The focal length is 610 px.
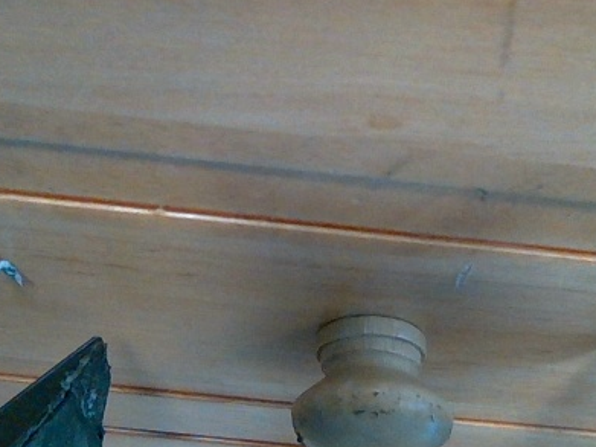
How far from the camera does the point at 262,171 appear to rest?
72 millimetres

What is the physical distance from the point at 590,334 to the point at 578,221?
0.033 meters

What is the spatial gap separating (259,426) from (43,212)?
9.1cm

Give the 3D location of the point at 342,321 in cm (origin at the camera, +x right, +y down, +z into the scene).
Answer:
(0.7, 1.6, 10.1)

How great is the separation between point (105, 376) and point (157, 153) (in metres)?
0.041

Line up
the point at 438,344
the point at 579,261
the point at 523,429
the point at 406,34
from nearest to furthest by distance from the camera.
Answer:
the point at 406,34 → the point at 579,261 → the point at 438,344 → the point at 523,429

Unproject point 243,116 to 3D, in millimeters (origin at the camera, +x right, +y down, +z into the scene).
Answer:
(-6, -12, 66)

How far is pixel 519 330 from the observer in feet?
0.330

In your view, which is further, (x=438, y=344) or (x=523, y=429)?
(x=523, y=429)

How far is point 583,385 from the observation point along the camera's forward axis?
117 millimetres

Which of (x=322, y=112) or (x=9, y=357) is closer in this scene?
(x=322, y=112)

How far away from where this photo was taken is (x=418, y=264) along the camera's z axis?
0.087 m

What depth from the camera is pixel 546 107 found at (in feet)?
0.203

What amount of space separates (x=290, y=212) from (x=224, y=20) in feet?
0.095

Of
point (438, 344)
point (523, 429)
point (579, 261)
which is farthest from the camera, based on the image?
point (523, 429)

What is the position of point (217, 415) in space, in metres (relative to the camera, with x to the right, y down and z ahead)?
(-0.019, 0.046, 0.147)

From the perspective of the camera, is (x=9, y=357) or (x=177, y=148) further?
(x=9, y=357)

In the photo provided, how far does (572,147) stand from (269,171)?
34 mm

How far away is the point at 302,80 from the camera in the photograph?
61mm

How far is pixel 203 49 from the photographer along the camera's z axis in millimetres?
59

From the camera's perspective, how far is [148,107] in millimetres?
65

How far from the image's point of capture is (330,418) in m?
0.093

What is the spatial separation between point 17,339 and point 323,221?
0.071 metres
